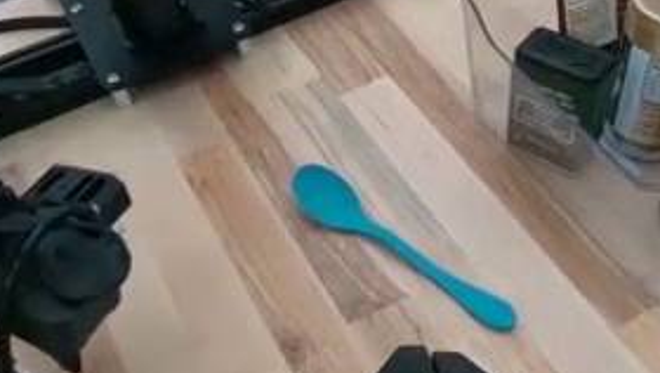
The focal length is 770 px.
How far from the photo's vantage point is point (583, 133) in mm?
492

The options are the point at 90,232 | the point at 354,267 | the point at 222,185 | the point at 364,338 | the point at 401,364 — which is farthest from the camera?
the point at 222,185

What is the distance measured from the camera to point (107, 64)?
0.617 m

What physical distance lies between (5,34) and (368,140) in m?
0.352

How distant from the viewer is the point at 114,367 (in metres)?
0.461

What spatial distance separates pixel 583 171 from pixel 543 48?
9.4cm

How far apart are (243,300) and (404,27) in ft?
0.932

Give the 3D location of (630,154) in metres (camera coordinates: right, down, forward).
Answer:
(0.203, -0.021, 0.510)

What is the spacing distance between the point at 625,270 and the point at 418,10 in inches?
11.70

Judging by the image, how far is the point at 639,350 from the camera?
426 mm

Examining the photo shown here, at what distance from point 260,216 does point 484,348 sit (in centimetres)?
17.9

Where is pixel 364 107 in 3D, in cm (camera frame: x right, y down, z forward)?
(2.7, -5.9, 58.7)

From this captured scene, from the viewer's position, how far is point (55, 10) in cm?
70.5

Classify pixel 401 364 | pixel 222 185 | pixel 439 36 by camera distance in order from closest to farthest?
pixel 401 364
pixel 222 185
pixel 439 36

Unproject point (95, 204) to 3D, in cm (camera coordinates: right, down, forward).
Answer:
(-12.3, 1.0, 40.8)

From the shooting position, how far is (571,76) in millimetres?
461

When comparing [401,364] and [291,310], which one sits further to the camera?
[291,310]

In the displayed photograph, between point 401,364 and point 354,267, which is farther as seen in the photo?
point 354,267

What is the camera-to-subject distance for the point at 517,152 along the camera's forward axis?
0.533 metres

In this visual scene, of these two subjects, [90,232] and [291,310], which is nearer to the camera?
[90,232]

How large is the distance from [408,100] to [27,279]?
0.333 meters

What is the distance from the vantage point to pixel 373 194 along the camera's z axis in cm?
52.8

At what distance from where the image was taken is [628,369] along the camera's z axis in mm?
420
